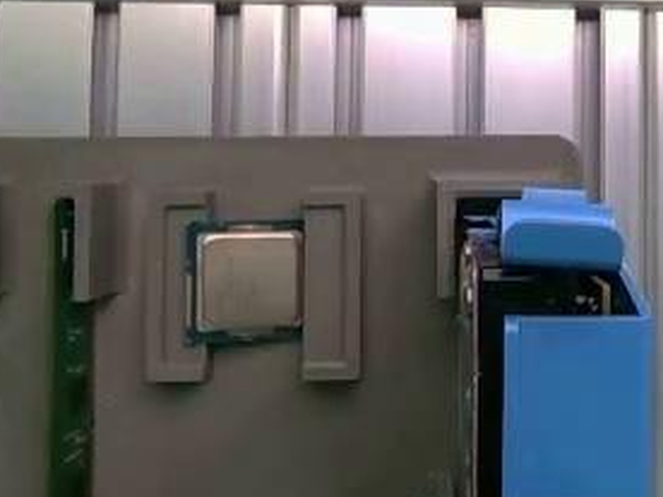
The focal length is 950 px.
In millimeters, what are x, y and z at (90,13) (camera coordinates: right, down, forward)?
(-78, -77, 317)

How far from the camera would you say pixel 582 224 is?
140mm

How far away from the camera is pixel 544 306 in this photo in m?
0.137

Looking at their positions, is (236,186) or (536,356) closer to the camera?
(536,356)

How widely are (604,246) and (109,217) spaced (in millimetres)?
196

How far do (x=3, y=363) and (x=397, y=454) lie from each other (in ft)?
0.413

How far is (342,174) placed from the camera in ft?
0.999

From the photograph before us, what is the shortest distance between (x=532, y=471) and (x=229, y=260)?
7.22 inches

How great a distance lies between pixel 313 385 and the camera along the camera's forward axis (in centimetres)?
31.0

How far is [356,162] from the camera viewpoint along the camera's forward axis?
30.4 cm

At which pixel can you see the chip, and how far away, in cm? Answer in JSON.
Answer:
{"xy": [246, 279], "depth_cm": 30.1}

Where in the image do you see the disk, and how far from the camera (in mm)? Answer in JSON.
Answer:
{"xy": [572, 387], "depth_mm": 126}

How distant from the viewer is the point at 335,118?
311 mm

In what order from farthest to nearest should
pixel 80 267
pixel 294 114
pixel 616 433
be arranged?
pixel 294 114
pixel 80 267
pixel 616 433

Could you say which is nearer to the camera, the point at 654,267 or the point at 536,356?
the point at 536,356

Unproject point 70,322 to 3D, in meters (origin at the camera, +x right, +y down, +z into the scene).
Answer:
(-0.076, 0.021, 0.301)

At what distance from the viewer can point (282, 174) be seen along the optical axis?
0.306 m

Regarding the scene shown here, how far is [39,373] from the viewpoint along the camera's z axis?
1.045ft

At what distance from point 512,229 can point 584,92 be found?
7.07 inches
